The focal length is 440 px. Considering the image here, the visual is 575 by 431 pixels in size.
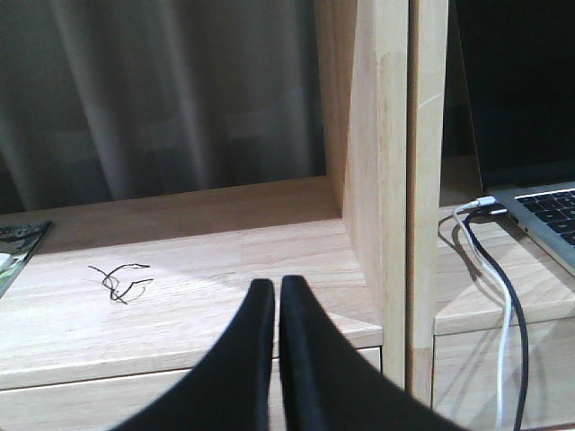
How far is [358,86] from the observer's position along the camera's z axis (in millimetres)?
319

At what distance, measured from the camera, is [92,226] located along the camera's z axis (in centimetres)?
55.0

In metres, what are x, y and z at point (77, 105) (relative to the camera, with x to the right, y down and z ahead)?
(-0.278, -0.128, 0.627)

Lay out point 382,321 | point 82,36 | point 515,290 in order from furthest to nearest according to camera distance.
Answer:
point 82,36
point 515,290
point 382,321

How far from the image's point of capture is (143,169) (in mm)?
671

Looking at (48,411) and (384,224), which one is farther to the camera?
(48,411)

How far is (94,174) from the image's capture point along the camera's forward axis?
2.198ft

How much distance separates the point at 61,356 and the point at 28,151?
0.404 m

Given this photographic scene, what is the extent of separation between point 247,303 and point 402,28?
0.205 metres

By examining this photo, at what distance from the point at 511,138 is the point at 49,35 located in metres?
0.582

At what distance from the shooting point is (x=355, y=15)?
299mm

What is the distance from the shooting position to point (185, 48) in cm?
59.9

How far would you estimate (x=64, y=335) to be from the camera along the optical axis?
37.2 cm

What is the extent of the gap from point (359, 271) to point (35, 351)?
0.277 m

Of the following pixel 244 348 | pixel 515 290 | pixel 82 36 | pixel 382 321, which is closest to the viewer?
pixel 244 348

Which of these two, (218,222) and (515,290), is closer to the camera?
(515,290)

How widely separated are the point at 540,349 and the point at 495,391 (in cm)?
5.2

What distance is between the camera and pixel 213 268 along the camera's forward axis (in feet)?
1.430

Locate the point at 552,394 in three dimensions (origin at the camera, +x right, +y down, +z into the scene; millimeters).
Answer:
(242, 173, 390)

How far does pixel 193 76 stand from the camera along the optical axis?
2.022ft

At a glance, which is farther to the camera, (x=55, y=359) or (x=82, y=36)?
(x=82, y=36)

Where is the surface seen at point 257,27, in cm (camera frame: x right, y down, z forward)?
(-2.6, -22.7, 59.7)

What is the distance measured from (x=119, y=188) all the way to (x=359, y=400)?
654 millimetres
